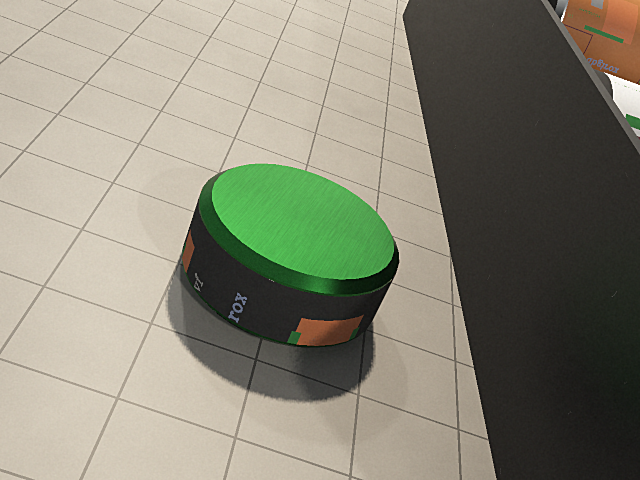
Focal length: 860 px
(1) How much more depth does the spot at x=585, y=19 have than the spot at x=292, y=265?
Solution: The gap is 20.4cm.
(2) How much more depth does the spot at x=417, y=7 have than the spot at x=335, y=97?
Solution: The gap is 14.2cm.
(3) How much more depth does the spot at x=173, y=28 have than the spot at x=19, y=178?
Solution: The gap is 18.5cm.
